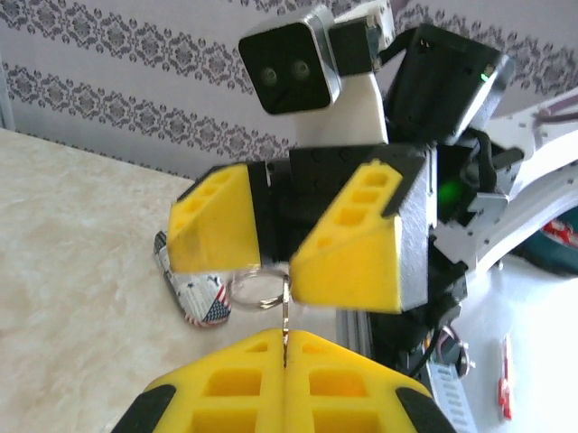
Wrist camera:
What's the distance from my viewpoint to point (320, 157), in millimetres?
Approximately 182 mm
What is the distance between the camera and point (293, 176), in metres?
Approximately 0.192 m
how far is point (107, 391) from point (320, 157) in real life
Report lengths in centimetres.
Approximately 31.4 cm
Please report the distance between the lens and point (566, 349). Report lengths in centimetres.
Approximately 54.0 cm
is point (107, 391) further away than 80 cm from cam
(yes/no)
No
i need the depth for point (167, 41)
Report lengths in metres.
Approximately 0.600 m
